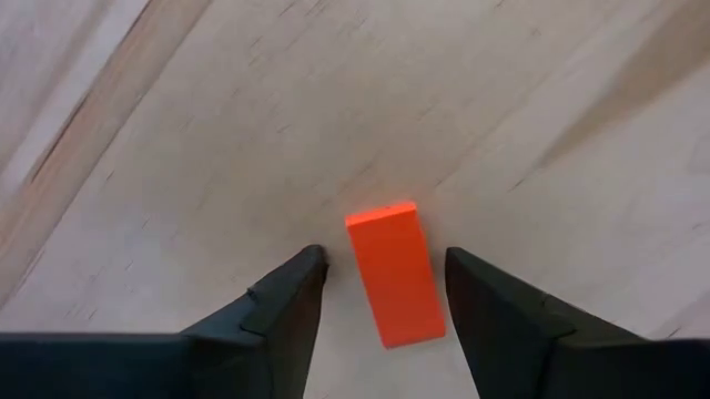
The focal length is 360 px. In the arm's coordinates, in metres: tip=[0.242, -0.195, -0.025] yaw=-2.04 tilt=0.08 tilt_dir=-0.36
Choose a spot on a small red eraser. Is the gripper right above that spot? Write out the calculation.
Small red eraser: at (396, 272)
Spot straight below the gripper: (390, 265)
Gap right in the picture: about 0.001 m
Gap up in the picture: about 0.004 m
Picture right, in the arm's axes = (cos(yaw), sin(yaw)) = (cos(-2.04), sin(-2.04)) = (-0.452, -0.892)
Picture up, in the arm's axes = (-sin(yaw), cos(yaw)) = (0.892, -0.452)
Move = gap right * picture right + gap up * picture up = 0.001 * (-0.452, -0.892) + 0.004 * (0.892, -0.452) = (0.003, -0.003) m
New position = tip + move = (0.242, -0.195) + (0.003, -0.003) = (0.245, -0.198) m
Distance to move = sqrt(0.003^2 + (-0.003)^2) = 0.004 m
Lined up (within 0.02 m)? 0.004 < 0.02, so yes
